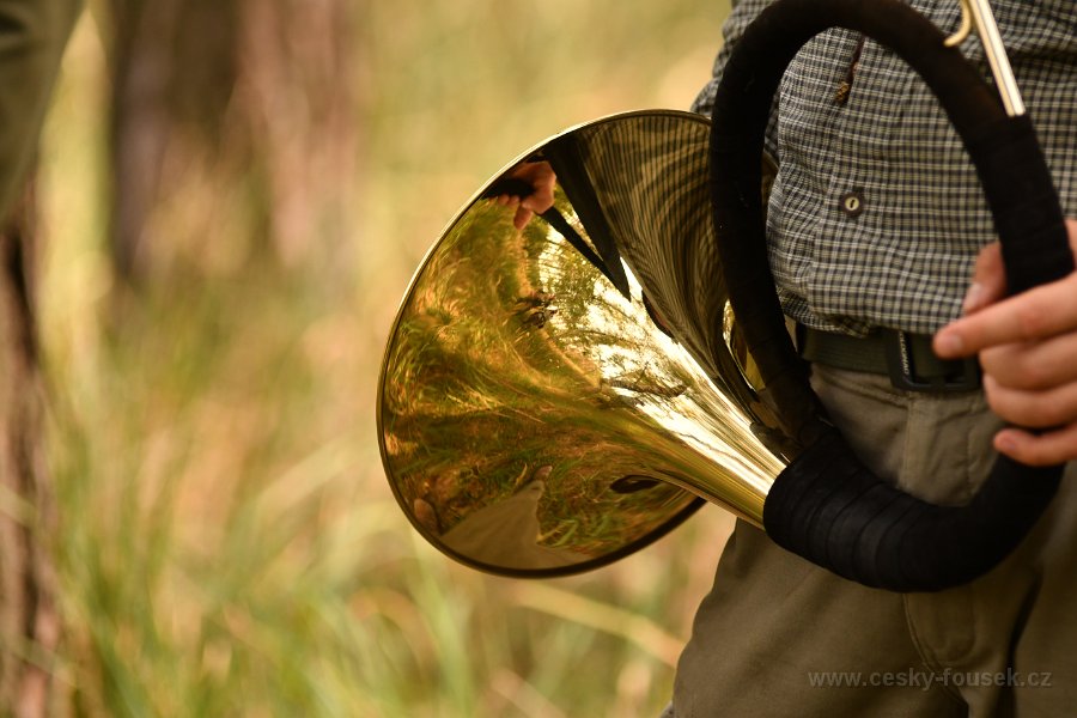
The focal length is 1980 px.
> please estimate depth for the black leather belt
Roughly is fine.
The black leather belt sits about 1103 millimeters away.
> The horn bell is how far from the camera? Roughly is fine.
It's roughly 1239 millimeters from the lens.
> Which is further into the scene, the spot at pixel (632, 159) or the spot at pixel (835, 555)?
Farther: the spot at pixel (632, 159)
> Is the spot at pixel (944, 287) more distant from the camera than 2200 millimeters?
no
